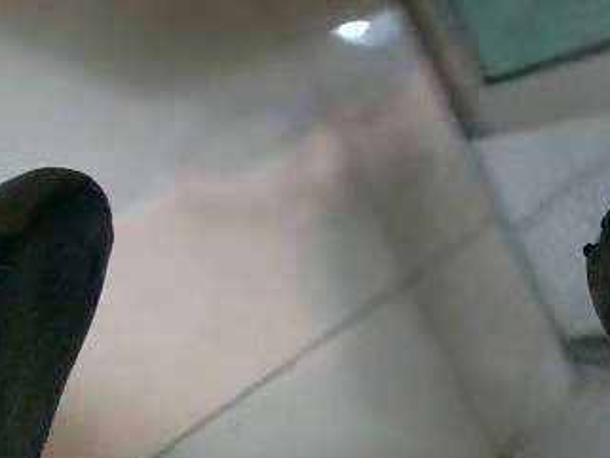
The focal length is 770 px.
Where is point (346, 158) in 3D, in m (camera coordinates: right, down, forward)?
(0.046, -0.077, 0.825)

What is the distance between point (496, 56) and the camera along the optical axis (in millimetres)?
765

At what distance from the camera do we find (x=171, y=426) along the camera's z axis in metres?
0.724

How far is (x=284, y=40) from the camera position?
80.4 cm

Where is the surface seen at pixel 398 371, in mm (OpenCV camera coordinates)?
(100, 150, 839)

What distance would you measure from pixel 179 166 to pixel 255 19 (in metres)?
0.177

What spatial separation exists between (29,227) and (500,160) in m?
0.861

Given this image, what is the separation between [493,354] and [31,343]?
0.847m

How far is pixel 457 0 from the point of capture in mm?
773

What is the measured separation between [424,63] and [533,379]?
1.250ft

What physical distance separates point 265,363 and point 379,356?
0.129m

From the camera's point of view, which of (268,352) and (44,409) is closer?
(44,409)

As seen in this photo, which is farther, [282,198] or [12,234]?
[282,198]

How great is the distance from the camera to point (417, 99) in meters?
0.868

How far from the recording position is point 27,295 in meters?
0.077

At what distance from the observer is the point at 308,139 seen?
31.90 inches

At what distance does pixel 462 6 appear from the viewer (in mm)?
771

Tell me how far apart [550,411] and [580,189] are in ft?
0.882

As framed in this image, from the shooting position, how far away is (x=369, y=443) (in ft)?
2.701

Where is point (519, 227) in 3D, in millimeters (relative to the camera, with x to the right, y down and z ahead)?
(251, -3, 899)
